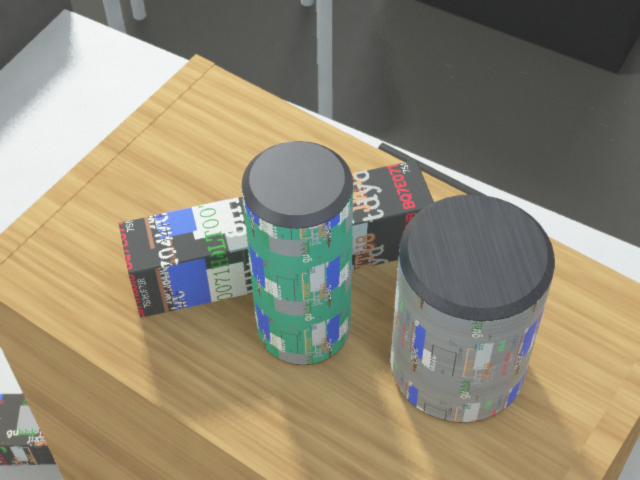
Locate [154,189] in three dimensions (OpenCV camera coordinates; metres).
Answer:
(-0.104, -0.032, 0.683)

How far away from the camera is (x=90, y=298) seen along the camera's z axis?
25.01 inches

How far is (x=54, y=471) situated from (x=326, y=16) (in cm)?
127.9

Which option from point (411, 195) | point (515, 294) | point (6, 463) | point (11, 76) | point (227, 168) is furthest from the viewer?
point (11, 76)

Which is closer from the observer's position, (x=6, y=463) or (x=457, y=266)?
(x=457, y=266)

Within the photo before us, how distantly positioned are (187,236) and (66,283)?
0.089 meters

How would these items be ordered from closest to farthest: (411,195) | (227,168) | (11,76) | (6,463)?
(411,195)
(227,168)
(6,463)
(11,76)

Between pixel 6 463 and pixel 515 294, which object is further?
pixel 6 463

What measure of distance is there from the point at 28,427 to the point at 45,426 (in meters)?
0.103

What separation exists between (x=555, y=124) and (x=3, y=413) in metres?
1.597

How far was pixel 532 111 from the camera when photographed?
2272 millimetres

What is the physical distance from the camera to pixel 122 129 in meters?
0.713

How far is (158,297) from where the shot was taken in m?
0.615

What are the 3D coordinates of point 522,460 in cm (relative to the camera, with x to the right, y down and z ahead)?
(10.6, 11.5, 57.2)

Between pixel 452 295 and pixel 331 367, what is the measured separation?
12.6cm

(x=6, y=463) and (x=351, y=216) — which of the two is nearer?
(x=351, y=216)

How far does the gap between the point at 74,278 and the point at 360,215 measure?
6.87 inches

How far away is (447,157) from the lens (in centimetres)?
220.0

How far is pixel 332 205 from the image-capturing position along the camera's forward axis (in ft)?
1.655

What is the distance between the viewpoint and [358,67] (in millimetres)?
2355

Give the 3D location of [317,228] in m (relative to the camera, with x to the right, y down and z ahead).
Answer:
(-0.001, -0.005, 0.505)

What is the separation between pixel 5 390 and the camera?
0.940 meters

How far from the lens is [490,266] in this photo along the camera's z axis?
20.13 inches
